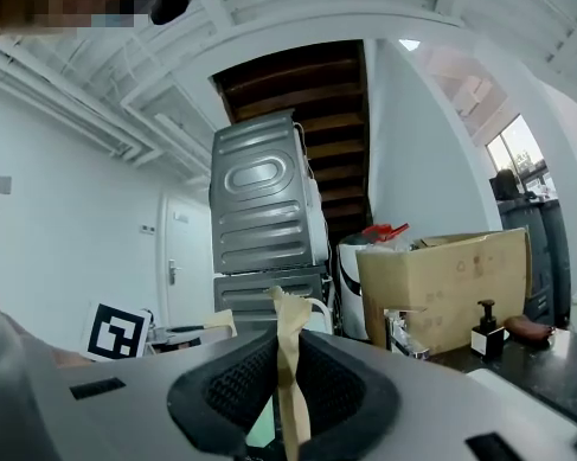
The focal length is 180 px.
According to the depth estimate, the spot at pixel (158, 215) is 200.2 cm from the camera.
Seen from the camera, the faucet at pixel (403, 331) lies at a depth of 33.8 cm.
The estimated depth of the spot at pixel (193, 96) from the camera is 125.2 cm.
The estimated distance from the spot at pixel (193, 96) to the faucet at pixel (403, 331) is 198.6 cm.
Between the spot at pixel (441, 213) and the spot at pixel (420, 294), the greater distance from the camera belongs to the spot at pixel (441, 213).
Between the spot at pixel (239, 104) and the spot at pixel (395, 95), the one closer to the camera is the spot at pixel (395, 95).
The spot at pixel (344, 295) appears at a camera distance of 131.7 cm.
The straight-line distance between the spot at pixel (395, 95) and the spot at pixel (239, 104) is 134.3 cm.
